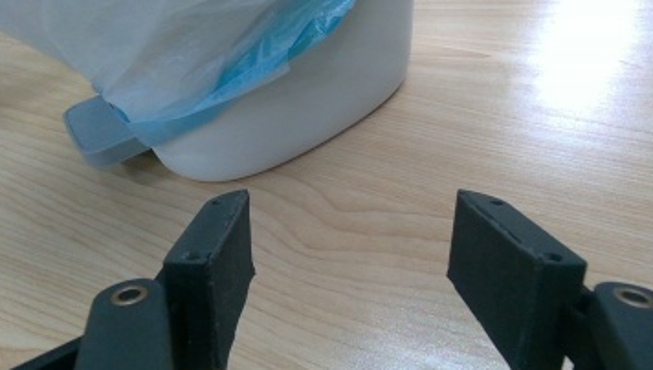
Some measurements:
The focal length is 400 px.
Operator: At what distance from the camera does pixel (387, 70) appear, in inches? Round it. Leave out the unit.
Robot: 9
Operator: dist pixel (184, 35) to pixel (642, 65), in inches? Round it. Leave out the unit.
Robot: 10
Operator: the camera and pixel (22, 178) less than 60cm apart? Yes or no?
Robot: Yes.
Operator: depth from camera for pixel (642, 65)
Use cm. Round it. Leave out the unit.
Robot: 24
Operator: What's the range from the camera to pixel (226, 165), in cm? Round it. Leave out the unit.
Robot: 20
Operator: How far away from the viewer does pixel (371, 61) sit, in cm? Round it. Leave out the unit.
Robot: 22
